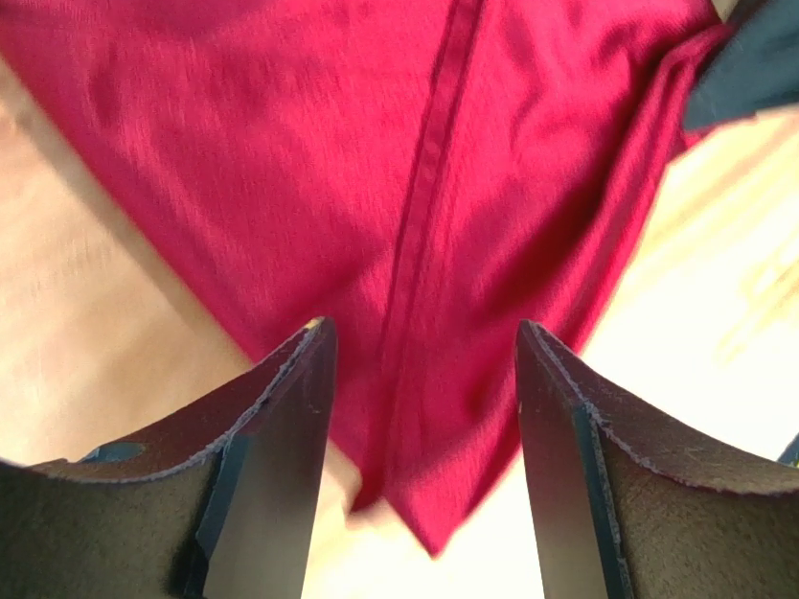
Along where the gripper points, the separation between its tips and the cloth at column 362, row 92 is 9.0 cm.
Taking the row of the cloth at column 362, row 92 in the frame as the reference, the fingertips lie below it.
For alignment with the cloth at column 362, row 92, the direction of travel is left.
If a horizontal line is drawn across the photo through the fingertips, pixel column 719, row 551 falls below it.
